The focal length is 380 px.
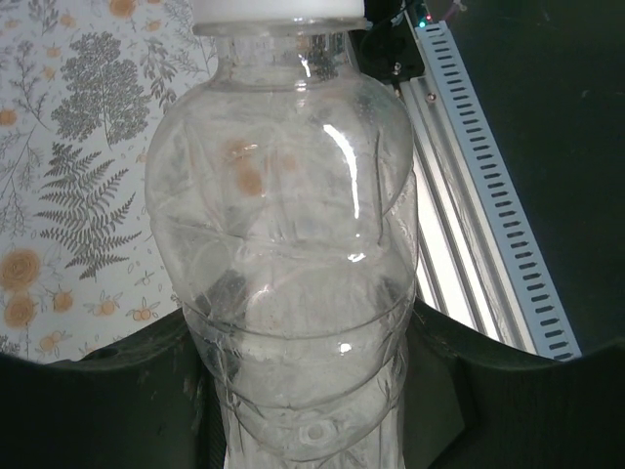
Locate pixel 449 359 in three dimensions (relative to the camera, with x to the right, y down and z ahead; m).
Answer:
(0.026, 0.023, 0.071)

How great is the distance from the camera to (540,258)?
0.378 meters

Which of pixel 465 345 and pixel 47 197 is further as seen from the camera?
pixel 47 197

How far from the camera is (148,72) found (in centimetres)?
43.3

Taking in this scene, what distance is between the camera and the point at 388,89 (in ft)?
1.416

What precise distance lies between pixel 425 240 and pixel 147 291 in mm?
274

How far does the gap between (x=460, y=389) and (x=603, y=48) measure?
1.849 feet

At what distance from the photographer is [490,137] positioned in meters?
0.416

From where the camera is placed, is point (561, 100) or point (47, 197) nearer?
point (47, 197)

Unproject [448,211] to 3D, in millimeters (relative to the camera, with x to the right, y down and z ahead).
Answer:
(143, -24, 391)

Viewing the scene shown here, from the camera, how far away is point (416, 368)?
92 mm

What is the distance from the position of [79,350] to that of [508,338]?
0.396 meters

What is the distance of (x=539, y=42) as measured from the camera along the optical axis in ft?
1.488

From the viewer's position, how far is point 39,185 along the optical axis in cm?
39.2

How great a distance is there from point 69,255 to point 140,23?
0.286 meters

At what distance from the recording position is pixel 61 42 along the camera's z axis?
0.443 meters

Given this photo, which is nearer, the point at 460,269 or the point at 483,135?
the point at 460,269

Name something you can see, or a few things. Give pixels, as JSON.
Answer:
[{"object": "clear unlabelled bottle", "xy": [283, 244]}, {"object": "white band", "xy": [279, 8]}]
